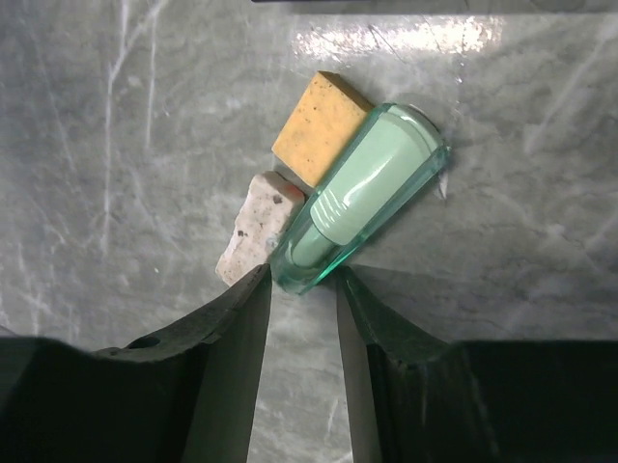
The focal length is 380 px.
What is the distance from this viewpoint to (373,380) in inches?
2.48

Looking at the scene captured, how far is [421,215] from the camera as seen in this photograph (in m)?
0.129

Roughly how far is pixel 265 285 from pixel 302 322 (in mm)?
39

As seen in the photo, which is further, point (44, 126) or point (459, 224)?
point (44, 126)

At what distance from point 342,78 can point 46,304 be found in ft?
0.997

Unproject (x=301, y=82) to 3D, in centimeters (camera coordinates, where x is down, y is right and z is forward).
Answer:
(-5.3, -0.5, 13.6)

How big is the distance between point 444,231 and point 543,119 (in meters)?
0.043

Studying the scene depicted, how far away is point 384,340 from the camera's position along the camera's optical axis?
7.8cm

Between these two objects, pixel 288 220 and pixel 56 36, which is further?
pixel 56 36

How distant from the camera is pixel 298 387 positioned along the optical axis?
0.184m

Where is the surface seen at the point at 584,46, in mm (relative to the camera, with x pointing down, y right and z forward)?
(-46, 68, 95)

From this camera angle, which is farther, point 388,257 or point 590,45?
point 388,257

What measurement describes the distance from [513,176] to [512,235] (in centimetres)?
1.9

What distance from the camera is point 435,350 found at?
0.070m

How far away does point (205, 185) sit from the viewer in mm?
174

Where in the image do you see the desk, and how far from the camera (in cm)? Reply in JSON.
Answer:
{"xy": [502, 251], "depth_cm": 11.9}

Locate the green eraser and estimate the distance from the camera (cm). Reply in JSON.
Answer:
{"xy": [362, 193], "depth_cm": 11.6}

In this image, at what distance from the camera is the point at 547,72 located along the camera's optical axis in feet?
0.329

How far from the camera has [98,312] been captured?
261 millimetres
